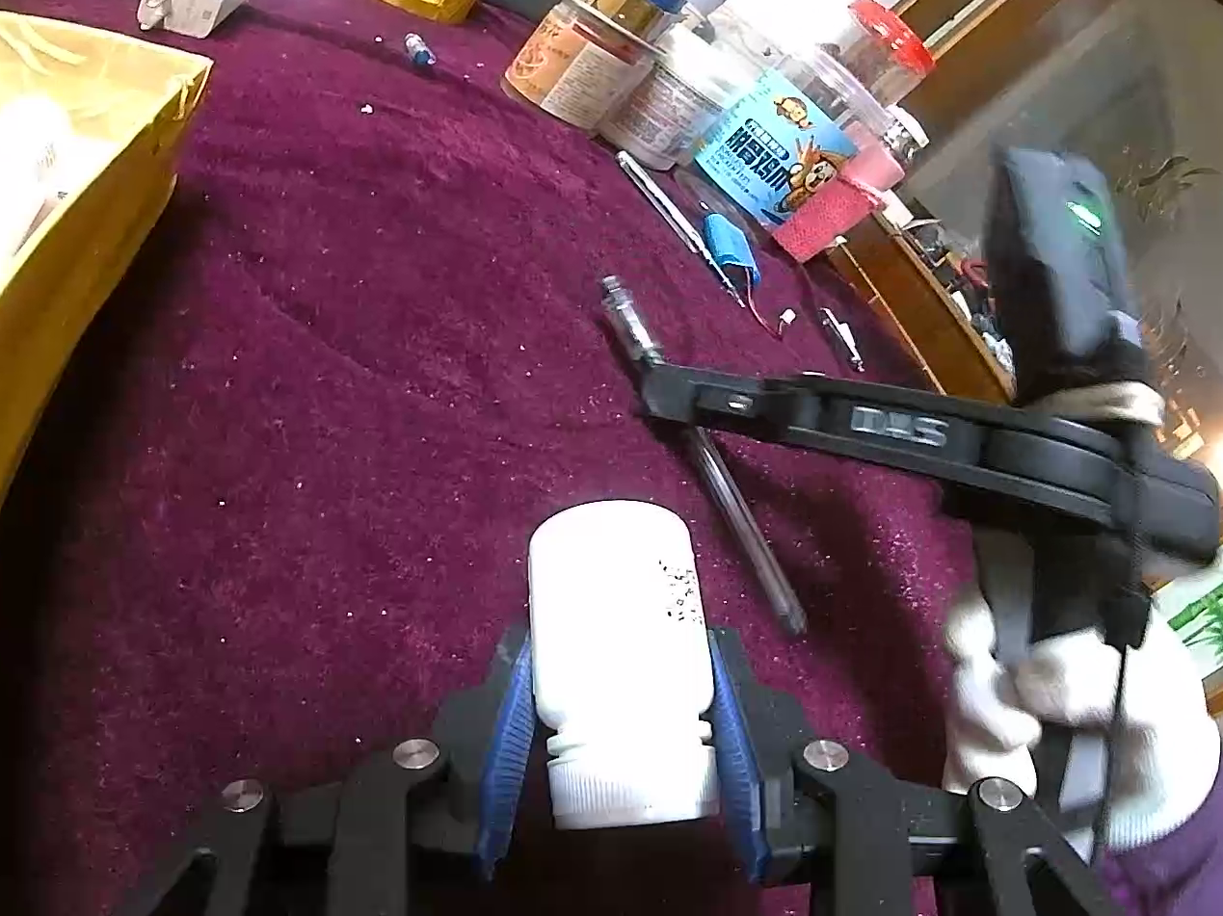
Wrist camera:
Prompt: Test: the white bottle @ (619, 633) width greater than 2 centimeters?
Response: Yes.

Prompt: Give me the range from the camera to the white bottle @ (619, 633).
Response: Approximately 10.4 centimeters.

